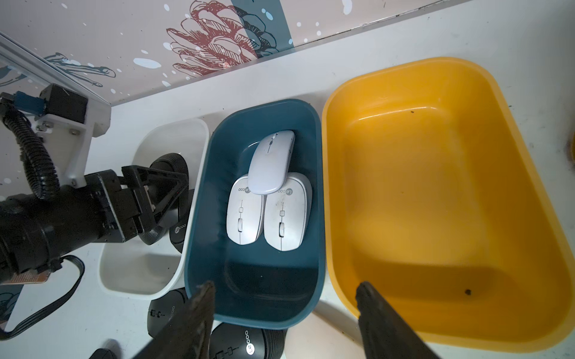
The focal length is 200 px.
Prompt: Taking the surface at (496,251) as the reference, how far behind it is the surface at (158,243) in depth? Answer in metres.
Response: 0.155 meters.

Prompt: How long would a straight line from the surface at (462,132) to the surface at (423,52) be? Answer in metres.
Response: 0.138 meters.

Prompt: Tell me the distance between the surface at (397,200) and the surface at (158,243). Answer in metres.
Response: 0.379 meters.

